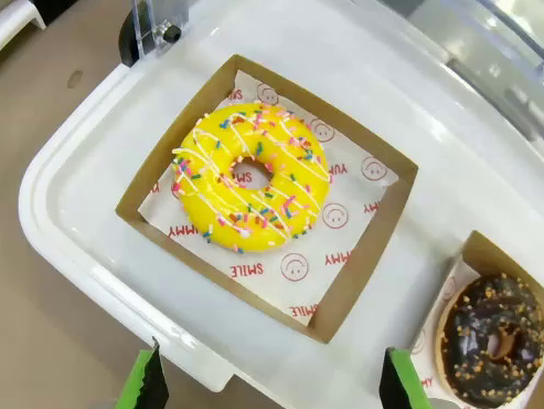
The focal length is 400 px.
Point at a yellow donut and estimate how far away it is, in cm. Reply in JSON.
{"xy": [245, 219], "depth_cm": 21.9}
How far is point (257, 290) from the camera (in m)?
0.244
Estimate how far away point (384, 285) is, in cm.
25.8
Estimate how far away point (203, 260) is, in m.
0.237
